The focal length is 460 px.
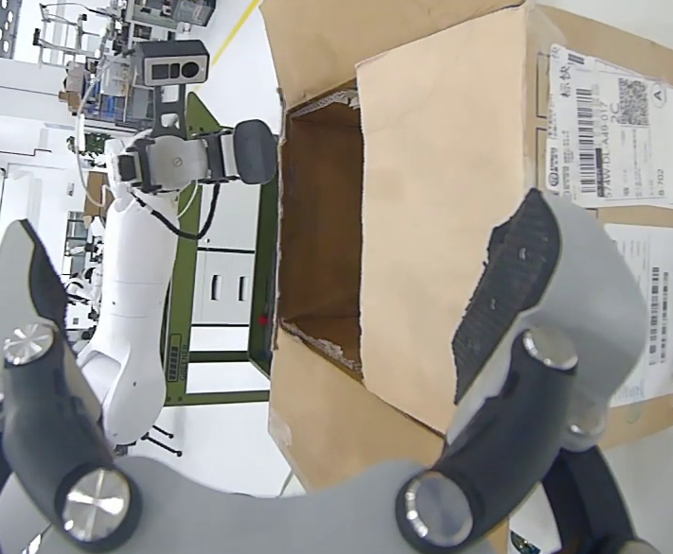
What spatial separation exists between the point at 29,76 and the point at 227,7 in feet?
10.235

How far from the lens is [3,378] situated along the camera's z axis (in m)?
0.074

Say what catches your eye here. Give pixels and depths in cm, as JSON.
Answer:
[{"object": "box", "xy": [453, 141], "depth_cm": 25.1}]

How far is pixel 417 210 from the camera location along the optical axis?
28.2cm

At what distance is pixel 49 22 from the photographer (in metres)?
4.878

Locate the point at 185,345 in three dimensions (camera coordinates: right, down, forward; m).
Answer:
(-0.345, 0.155, 1.018)

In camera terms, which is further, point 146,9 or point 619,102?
point 146,9

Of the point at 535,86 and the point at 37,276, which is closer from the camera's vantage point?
the point at 37,276

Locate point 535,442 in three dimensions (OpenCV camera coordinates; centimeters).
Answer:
(2.8, 2.4, 7.2)

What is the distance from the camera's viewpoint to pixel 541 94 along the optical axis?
0.217 meters

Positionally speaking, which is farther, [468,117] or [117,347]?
[117,347]

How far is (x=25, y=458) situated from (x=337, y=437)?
1.116ft

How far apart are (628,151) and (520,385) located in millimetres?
236

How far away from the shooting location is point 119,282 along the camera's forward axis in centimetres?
51.4

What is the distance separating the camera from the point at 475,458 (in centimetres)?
7.1

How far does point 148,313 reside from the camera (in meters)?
0.540

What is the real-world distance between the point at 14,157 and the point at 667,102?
749.2cm

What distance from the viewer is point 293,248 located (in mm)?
494
